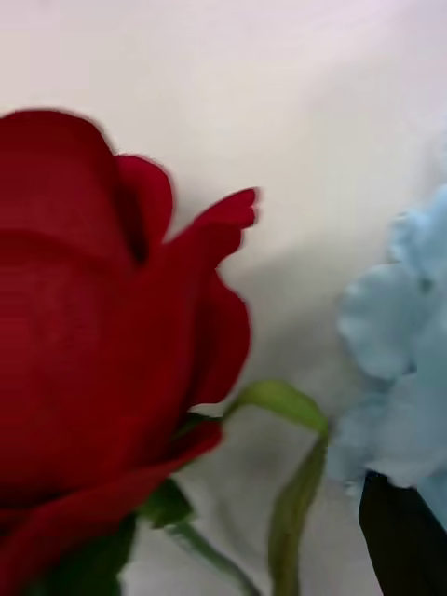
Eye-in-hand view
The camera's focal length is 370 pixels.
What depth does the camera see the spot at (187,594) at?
0.116 metres
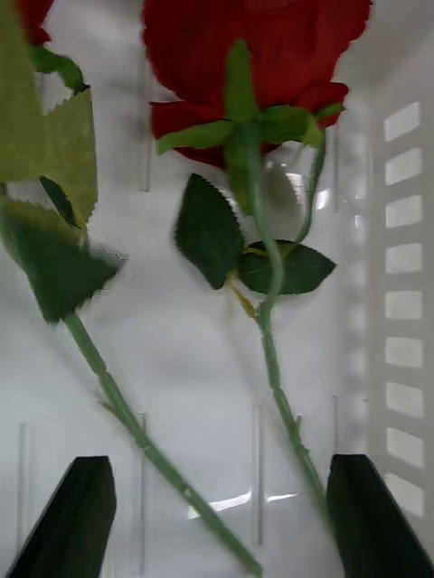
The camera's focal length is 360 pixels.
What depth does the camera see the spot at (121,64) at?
0.173 metres
